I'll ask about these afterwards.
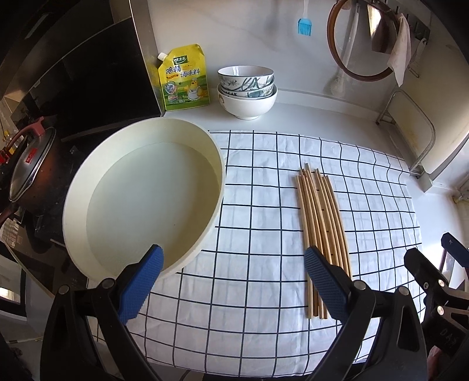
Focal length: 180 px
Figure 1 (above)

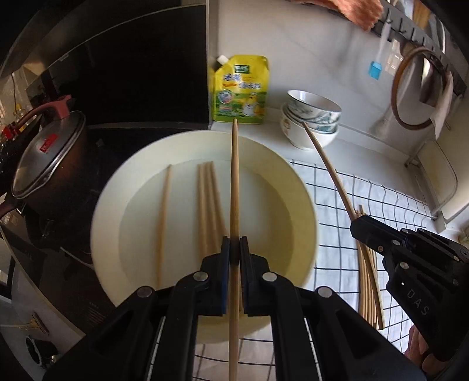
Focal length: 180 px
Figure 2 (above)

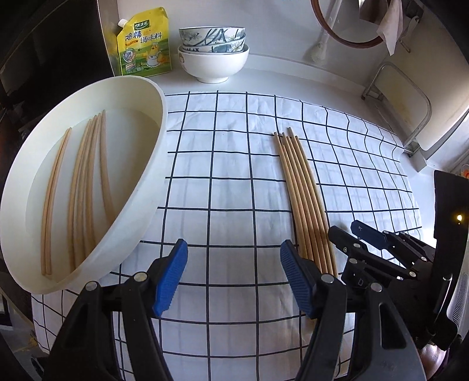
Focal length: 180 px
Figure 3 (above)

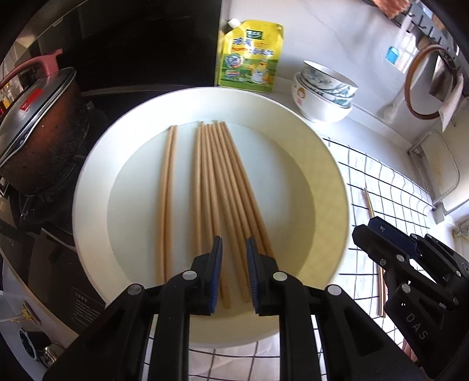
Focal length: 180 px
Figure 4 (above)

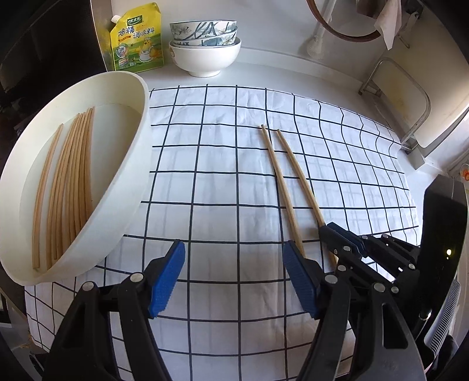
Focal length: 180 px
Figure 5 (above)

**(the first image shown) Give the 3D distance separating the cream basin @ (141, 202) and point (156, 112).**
279 mm

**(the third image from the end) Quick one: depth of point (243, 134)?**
241 mm

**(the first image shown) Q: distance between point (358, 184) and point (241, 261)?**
278 mm

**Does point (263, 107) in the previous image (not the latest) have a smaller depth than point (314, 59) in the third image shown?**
yes

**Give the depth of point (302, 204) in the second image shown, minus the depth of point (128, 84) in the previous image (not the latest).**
-91 mm

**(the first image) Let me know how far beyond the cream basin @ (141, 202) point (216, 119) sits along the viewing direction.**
139 mm

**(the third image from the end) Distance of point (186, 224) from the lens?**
180 mm

